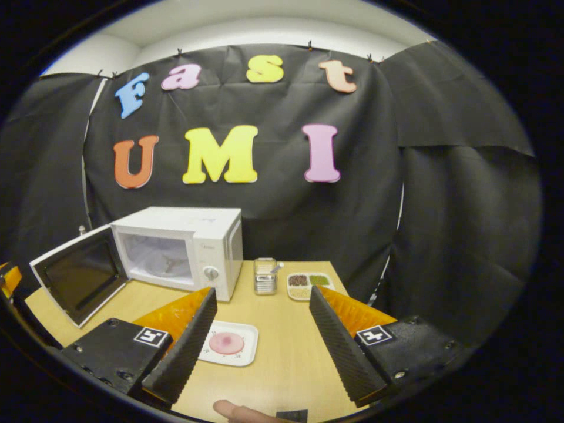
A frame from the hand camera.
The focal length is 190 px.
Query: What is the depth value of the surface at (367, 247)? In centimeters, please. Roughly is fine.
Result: about 91 cm
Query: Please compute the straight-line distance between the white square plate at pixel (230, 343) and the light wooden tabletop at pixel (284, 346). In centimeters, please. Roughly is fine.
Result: about 13 cm
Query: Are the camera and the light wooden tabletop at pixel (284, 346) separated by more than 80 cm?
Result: nope
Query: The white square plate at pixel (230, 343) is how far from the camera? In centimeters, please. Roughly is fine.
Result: about 31 cm
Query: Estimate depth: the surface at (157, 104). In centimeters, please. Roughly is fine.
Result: about 68 cm
